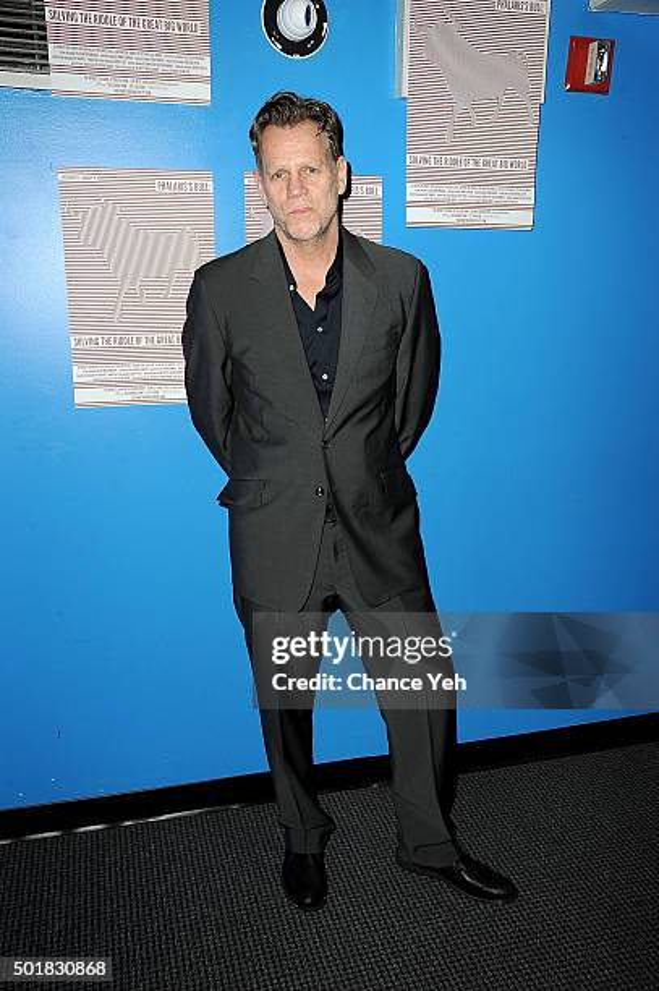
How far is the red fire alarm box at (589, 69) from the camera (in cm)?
214.3
